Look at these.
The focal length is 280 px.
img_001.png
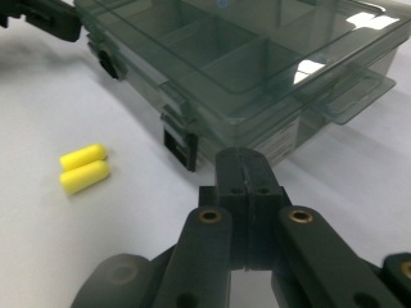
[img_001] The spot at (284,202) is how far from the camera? 0.079 m
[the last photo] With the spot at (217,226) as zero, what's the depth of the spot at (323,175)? 0.075 m
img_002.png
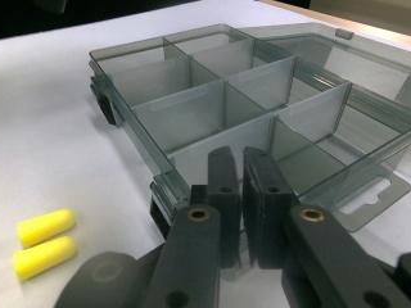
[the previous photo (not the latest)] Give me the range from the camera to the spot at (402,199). 0.126 m
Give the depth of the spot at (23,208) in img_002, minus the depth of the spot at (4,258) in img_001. 0.023 m
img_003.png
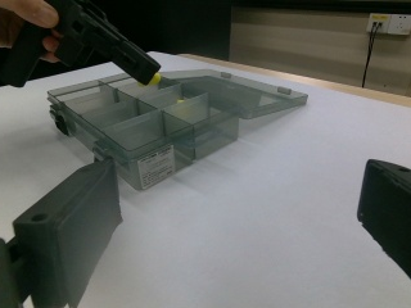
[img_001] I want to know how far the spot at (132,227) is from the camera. 0.138 m
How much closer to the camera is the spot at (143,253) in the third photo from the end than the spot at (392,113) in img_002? 0.028 m
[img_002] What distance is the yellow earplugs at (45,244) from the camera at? 0.129 m
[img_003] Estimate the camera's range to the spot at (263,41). 1.519 m
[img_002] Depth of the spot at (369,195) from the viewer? 0.154 m
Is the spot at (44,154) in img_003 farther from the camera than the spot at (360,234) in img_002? yes
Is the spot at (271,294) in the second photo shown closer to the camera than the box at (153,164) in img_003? yes
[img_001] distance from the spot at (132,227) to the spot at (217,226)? 0.084 m
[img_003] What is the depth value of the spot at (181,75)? 0.493 m
